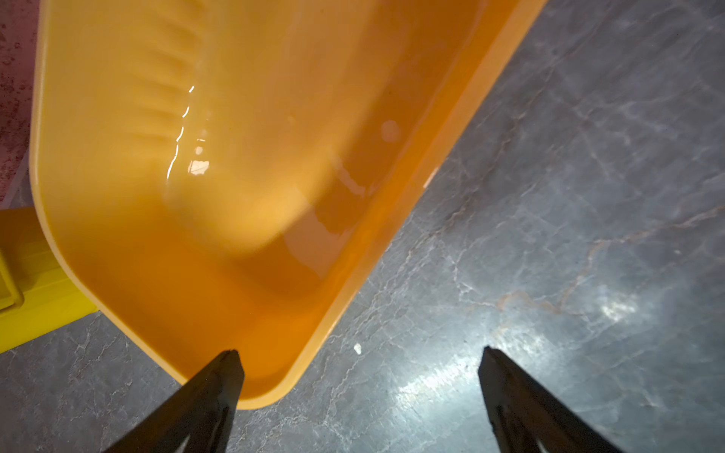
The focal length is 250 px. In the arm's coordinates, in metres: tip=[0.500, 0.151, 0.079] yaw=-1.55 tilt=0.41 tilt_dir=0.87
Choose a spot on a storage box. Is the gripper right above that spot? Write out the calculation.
Storage box: at (236, 157)
Spot straight below the gripper: (391, 288)
Error right in the picture ≈ -0.105 m
Error up in the picture ≈ 0.073 m
Picture right, in the arm's axes = (cos(yaw), sin(yaw)) = (cos(-1.55), sin(-1.55)) = (0.021, -1.000)
Picture up, in the arm's axes = (-sin(yaw), cos(yaw)) = (1.000, 0.021)
Move = error right × picture right + error up × picture up = -0.105 × (0.021, -1.000) + 0.073 × (1.000, 0.021) = (0.071, 0.107) m
Goal = tip + move = (0.500, 0.151) + (0.071, 0.107) = (0.571, 0.258) m
Distance to move = √(0.071² + 0.107²) = 0.128 m
Lined up (within 0.02 m)? 0.128 ≥ 0.02, so no
